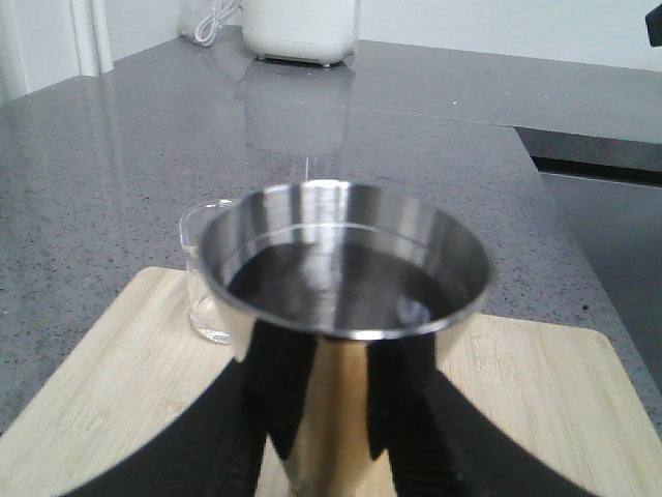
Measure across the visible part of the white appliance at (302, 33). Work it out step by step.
Actual span: about 20.5 cm
Edges: (243, 33), (357, 33)
Span in the image = 357 - 243 = 114 px
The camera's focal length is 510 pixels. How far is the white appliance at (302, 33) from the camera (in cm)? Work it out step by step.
Distance = focal length * actual span / span in the image = 510 * 20.5 / 114 = 91.7 cm
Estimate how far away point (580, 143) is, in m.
0.70
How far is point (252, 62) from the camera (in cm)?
93.5
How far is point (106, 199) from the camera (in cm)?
43.2
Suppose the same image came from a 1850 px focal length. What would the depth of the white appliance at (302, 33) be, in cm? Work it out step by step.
Distance = focal length * actual span / span in the image = 1850 * 20.5 / 114 = 332.7 cm
